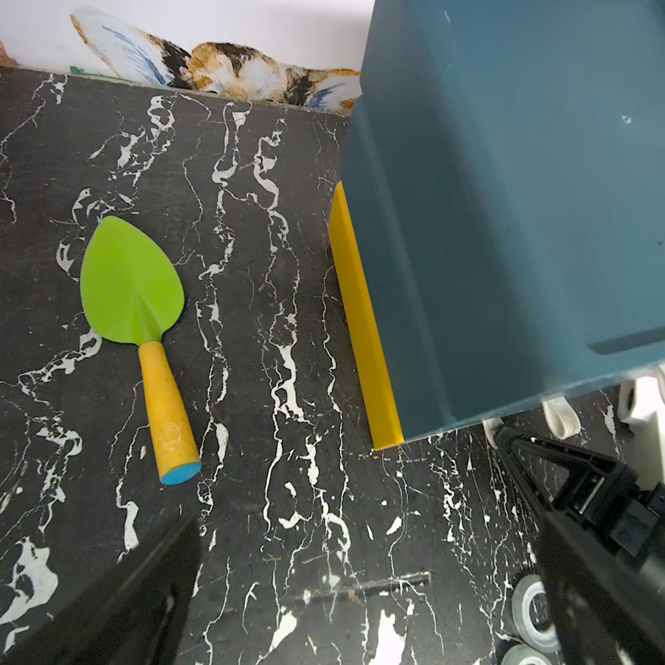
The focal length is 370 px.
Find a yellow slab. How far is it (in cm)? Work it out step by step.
Pixel: (384, 421)
Endpoints: (334, 197), (389, 446)
Span in pixels = sqrt((389 - 334)^2 + (446 - 197)^2) = 255 px
Actual span: about 19.8 cm
Distance from the camera = focal length * actual span / span in pixels = 370 * 19.8 / 255 = 28.7 cm
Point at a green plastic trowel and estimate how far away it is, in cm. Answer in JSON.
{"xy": [129, 280], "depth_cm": 30.4}
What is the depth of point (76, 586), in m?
0.237
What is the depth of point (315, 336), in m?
0.332
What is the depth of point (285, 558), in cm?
26.8
